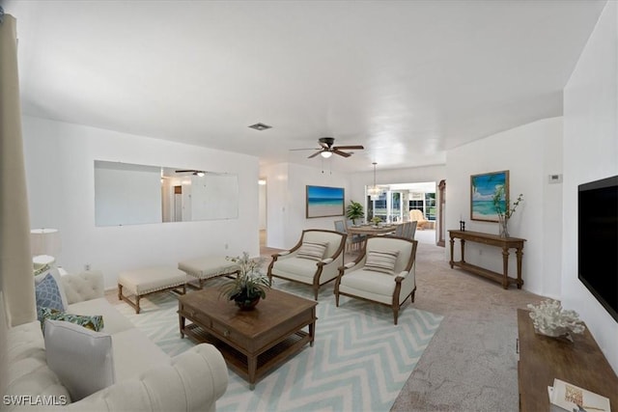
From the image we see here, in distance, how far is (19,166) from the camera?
1.09 metres

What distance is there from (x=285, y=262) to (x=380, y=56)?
3082 millimetres

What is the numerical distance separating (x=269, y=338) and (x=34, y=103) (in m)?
3.72

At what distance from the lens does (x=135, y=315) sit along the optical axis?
3.23m

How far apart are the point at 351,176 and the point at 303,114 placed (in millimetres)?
7000

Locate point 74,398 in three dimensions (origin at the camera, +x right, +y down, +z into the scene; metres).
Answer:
(-0.99, 0.81, 1.13)

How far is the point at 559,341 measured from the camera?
1.75 m

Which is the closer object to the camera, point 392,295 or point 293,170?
point 392,295

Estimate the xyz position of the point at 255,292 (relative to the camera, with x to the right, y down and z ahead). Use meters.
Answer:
(-0.49, 0.79, 2.46)

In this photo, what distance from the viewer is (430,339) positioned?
8.93ft

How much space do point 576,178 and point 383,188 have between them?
889cm

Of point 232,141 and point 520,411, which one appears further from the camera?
point 232,141

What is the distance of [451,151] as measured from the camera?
18.7 feet

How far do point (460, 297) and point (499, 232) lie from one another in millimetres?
1532

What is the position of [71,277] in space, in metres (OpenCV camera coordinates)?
(-2.36, 0.71, 2.67)

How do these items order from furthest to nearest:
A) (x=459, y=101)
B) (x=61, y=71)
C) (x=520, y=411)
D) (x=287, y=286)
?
1. (x=287, y=286)
2. (x=459, y=101)
3. (x=61, y=71)
4. (x=520, y=411)

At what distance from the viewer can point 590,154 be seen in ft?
6.18

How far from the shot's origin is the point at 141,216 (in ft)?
14.9

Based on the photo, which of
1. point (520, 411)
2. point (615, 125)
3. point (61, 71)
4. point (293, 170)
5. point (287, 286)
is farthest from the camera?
point (293, 170)

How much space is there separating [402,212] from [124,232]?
439 inches

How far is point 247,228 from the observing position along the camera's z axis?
6.24m

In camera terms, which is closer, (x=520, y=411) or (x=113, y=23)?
(x=520, y=411)

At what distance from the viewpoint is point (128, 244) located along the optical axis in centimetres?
439
